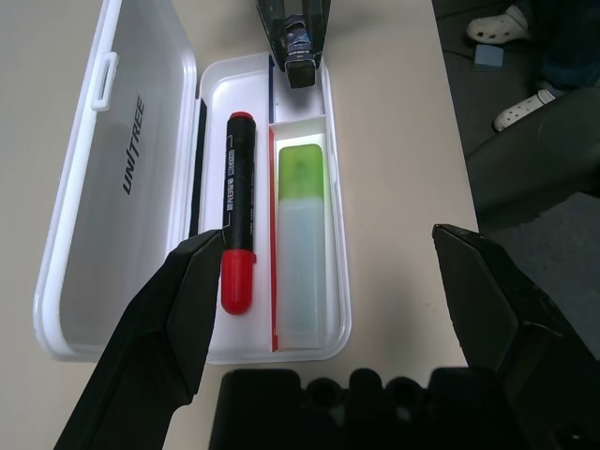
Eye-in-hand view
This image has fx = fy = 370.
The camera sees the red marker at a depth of 215 millimetres.
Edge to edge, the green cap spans 26 millimetres.
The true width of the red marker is 17 millimetres.
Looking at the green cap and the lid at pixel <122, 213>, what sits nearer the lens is the lid.
